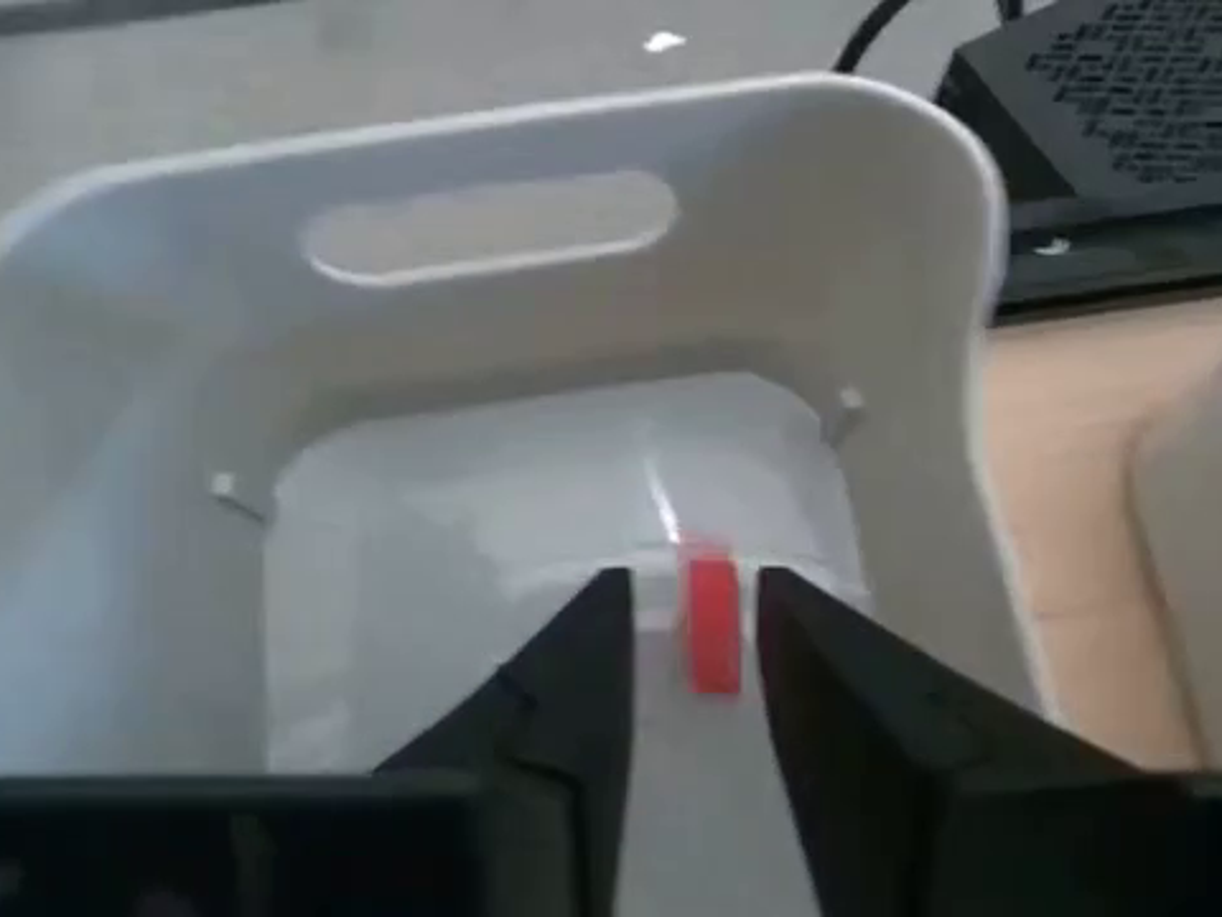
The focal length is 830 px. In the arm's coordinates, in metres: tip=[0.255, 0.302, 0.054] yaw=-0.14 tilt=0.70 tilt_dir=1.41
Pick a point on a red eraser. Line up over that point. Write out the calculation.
Red eraser: pixel (709, 569)
Where the gripper would land: (673, 659)
Offset right in the image ~ 0.007 m
Offset up in the image ~ 0.016 m
Image right, in the arm's axes = (cos(yaw), sin(yaw)) = (cos(-0.14), sin(-0.14)) = (0.990, -0.140)
Image up, in the arm's axes = (-sin(yaw), cos(yaw)) = (0.140, 0.990)
Move = offset right * image right + offset up * image up = 0.007 * (0.990, -0.140) + 0.016 * (0.140, 0.990) = (0.009, 0.015) m
Target = tip + move = (0.255, 0.302) + (0.009, 0.015) = (0.264, 0.317) m
Length of the move = sqrt(0.009**2 + 0.015**2) = 0.017 m
Lined up before moving (within 0.02 m)? 0.017 < 0.02, so yes
